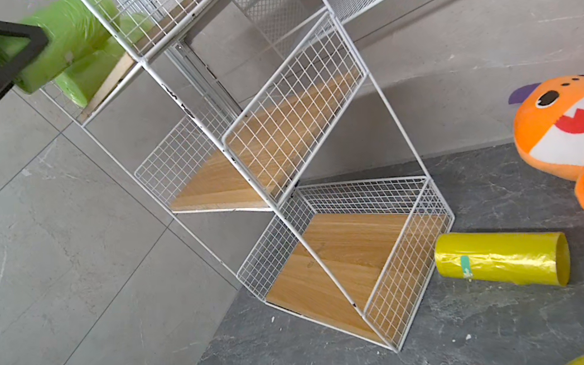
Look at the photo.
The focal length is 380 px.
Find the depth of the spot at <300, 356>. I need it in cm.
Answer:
approx. 54.1 cm
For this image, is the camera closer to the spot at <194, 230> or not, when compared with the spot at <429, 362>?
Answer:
no
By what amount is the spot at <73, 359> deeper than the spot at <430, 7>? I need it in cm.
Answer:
approx. 12.7 cm
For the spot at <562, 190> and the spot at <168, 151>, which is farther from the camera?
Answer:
the spot at <168, 151>
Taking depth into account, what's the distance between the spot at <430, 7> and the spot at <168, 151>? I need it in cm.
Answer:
approx. 55.2 cm
